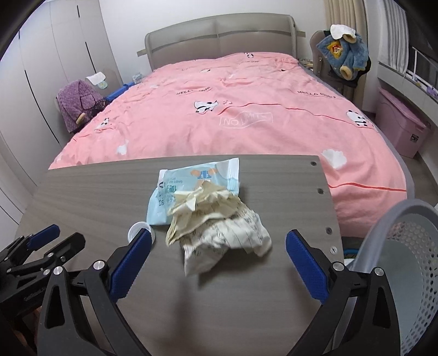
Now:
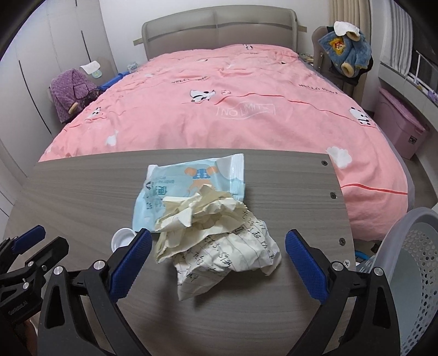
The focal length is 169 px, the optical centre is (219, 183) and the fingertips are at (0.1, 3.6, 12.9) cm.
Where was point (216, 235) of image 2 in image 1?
[215, 219]
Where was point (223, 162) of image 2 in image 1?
[222, 165]
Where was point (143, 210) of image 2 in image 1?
[156, 206]
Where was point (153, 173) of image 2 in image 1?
[165, 175]
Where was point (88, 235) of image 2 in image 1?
[105, 231]
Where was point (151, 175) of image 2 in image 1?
[163, 177]
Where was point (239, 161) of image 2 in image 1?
[235, 164]
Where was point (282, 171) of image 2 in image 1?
[275, 171]
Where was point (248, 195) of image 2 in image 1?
[244, 192]
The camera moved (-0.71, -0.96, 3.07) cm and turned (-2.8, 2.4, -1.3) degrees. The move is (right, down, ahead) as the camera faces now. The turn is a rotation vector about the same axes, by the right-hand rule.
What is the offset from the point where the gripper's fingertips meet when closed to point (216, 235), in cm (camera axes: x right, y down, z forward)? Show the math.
In image 1: (215, 219)
Lens distortion: small
Without the rotation = (215, 219) rotated by (2.8, -2.4, 1.3) degrees = (207, 210)
Disparity in y = 210 - 235 = -25 px
Pixels from centre = 210 - 183 = 27 px
Depth = (focal length * move down - pixels from centre * move ahead) / disparity = (169 * (-0.96) - 27 * 3.07) / (-25) = (-162.24 - 82.89) / (-25) = -245.13 / (-25) = 9.8 cm
Right of the camera = (x - centre x) * depth / focal length = (216 - 219) * 9.8 / 169 = -0.2 cm
Down from the camera = (y - centre y) * depth / focal length = (235 - 183) * 9.8 / 169 = 3.0 cm
Offset = (right, down, depth) - fingertips = (-0.2, 3.0, 9.8) - (0.1, 3.6, 12.9) = (-0.3, -0.6, -3.1) cm
Is that point where the fingertips would close? maybe
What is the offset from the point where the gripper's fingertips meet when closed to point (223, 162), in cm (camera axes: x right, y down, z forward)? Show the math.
In image 1: (222, 165)
Lens distortion: small
Without the rotation = (222, 165) rotated by (2.8, -2.4, 1.3) degrees = (215, 157)
Disparity in x = 215 - 223 = -8 px, too small to triangulate
Depth ~ 13.9 cm
Right of the camera = (x - centre x) * depth / focal length = (223 - 219) * 13.9 / 169 = 0.3 cm
Down from the camera = (y - centre y) * depth / focal length = (162 - 183) * 13.9 / 169 = -1.7 cm
Offset = (right, down, depth) - fingertips = (0.3, -1.7, 13.9) - (0.1, 3.6, 12.9) = (0.2, -5.3, 1.0) cm
Is that point where the fingertips would close? no
